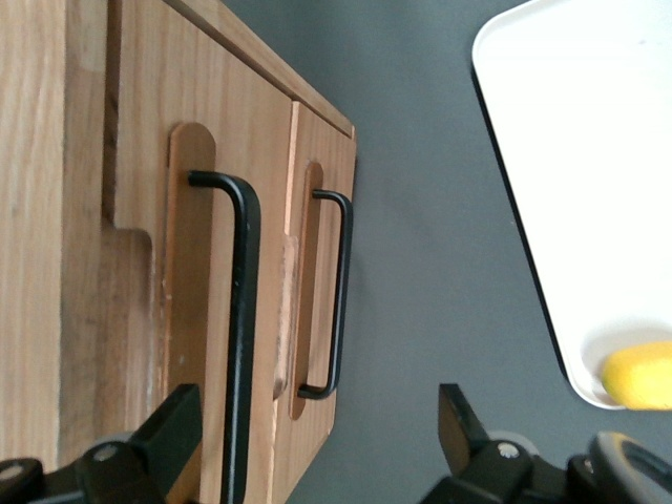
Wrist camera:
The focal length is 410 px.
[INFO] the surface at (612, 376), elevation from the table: 0.036 m
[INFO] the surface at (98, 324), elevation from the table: 0.324 m
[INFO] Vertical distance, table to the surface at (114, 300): 0.316 m
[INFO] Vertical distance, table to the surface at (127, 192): 0.312 m
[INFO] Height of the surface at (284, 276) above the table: 0.168 m
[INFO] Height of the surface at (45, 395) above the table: 0.339 m
